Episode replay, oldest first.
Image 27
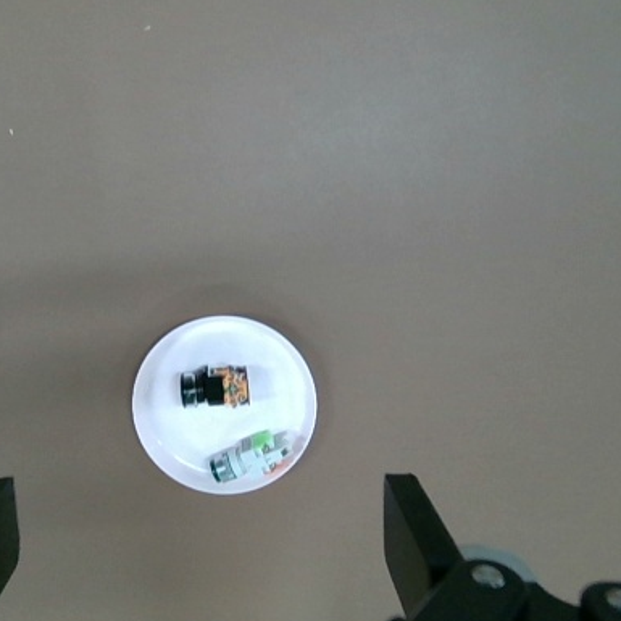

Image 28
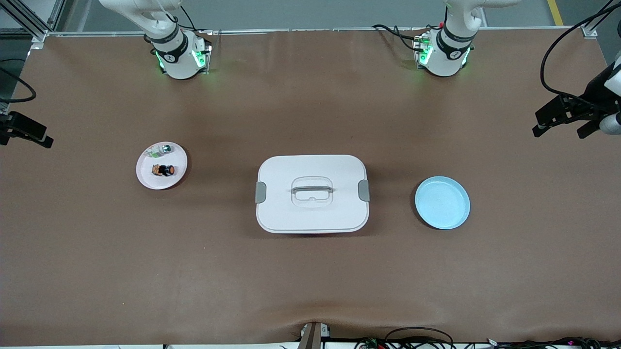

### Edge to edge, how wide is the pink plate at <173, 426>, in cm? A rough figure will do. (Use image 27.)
19

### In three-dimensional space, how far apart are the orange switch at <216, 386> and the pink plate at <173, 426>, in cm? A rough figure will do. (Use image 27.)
7

